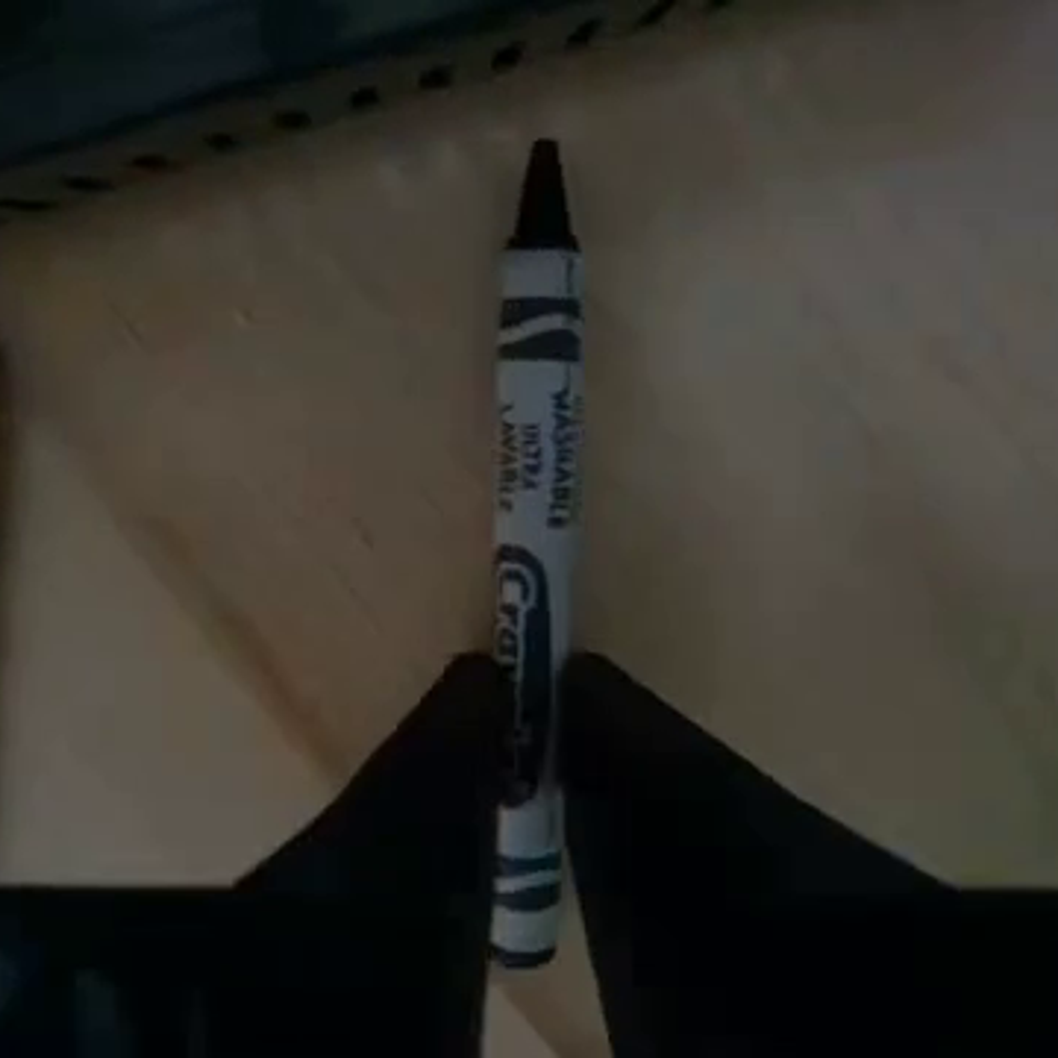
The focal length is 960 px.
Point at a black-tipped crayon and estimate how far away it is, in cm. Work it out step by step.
Position in the image: (530, 530)
Endpoints: (536, 965), (540, 142)
Size in the image = √((540 − 536)² + (965 − 142)²) = 823 px
Physical size ≈ 8.9 cm
Depth = focal length × physical size ÷ size in the image = 960 × 8.9 ÷ 823 = 10.4 cm
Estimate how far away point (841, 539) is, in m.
0.10
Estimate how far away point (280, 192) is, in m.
0.10
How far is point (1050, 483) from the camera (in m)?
0.10
